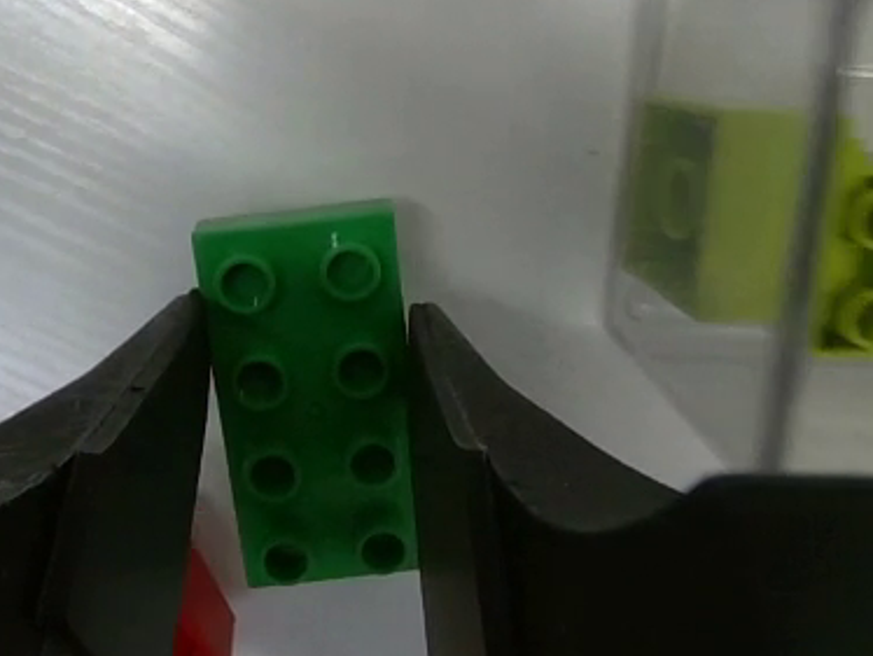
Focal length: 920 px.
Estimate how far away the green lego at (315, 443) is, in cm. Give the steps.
True size: about 6.2 cm
Edge pixels: (291, 212), (330, 577)
Apparent size = sqrt((330 - 291)^2 + (577 - 212)^2) = 367 px
Distance from the camera = focal length * true size / apparent size = 920 * 6.2 / 367 = 15.5 cm
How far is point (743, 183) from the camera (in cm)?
13.2
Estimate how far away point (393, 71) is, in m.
0.159
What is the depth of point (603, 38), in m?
0.160
